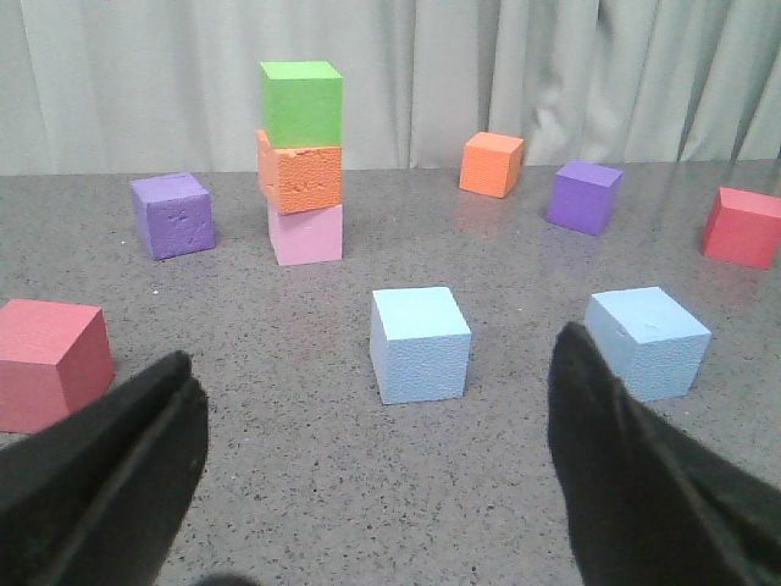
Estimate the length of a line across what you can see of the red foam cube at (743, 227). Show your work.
Actual size ≈ 7.8 cm
Edge pixels: (736, 263), (752, 191)
Apparent size = √((752 - 736)² + (263 - 191)²) = 74 px
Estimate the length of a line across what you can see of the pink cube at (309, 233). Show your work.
Actual size ≈ 7.0 cm
Edge pixels: (270, 233), (342, 233)
Apparent size = 342 - 270 = 72 px
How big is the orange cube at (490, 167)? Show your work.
Actual size ≈ 7.6 cm
Edge pixels: (485, 195), (496, 135)
Apparent size = √((496 - 485)² + (195 - 135)²) = 61 px
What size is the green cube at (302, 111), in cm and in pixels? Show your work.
Actual size ≈ 7.3 cm
Edge pixels: (301, 62), (303, 145)
Apparent size = √((303 - 301)² + (145 - 62)²) = 83 px
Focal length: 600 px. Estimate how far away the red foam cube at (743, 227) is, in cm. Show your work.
Depth = focal length · actual size / apparent size = 600 · 7.8 / 74 = 63.2 cm
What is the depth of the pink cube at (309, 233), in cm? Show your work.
Depth = focal length · actual size / apparent size = 600 · 7.0 / 72 = 58.3 cm
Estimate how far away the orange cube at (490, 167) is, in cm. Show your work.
Depth = focal length · actual size / apparent size = 600 · 7.6 / 61 = 74.8 cm
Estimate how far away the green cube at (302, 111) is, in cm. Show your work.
Depth = focal length · actual size / apparent size = 600 · 7.3 / 83 = 52.8 cm
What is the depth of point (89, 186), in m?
0.708
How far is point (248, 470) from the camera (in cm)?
36.8
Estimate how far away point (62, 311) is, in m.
0.394
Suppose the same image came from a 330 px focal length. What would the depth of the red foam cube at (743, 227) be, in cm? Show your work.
Depth = focal length · actual size / apparent size = 330 · 7.8 / 74 = 34.8 cm
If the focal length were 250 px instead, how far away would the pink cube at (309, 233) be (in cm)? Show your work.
Depth = focal length · actual size / apparent size = 250 · 7.0 / 72 = 24.3 cm
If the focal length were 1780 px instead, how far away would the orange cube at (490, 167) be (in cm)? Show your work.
Depth = focal length · actual size / apparent size = 1780 · 7.6 / 61 = 221.8 cm
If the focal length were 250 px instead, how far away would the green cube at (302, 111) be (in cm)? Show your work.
Depth = focal length · actual size / apparent size = 250 · 7.3 / 83 = 22.0 cm
